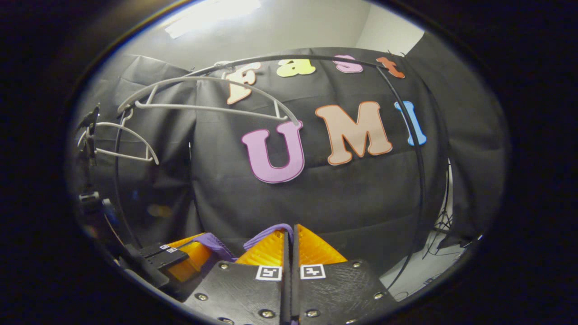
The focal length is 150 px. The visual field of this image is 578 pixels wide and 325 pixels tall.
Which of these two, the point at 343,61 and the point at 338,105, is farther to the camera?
the point at 338,105

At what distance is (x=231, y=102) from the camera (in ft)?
2.319

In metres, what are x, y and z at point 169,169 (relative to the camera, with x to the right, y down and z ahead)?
(-0.589, 0.017, 0.525)

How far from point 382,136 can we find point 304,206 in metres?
0.535

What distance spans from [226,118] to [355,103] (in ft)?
2.254

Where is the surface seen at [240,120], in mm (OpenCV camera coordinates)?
(-261, -269, 691)

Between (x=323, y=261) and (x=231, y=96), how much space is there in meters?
0.912

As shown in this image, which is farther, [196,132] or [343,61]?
[196,132]

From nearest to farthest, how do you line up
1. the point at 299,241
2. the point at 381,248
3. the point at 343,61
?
the point at 299,241 → the point at 343,61 → the point at 381,248

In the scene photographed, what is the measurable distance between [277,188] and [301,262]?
1.851 ft

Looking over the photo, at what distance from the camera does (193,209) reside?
584 millimetres

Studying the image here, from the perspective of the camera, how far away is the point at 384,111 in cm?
58.4

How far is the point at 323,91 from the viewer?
64.0 cm

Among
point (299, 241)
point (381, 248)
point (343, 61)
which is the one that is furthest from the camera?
point (381, 248)

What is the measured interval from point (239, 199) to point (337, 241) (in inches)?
20.65

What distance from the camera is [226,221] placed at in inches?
24.52

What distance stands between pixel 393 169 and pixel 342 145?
0.289 meters

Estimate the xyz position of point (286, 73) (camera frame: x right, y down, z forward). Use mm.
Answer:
(-16, -616, 688)

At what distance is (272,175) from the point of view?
645 millimetres

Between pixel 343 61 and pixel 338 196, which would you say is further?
pixel 338 196

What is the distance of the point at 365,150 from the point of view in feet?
1.948

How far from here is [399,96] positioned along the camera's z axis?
1.883 feet

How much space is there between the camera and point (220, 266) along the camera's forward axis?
6.0 centimetres
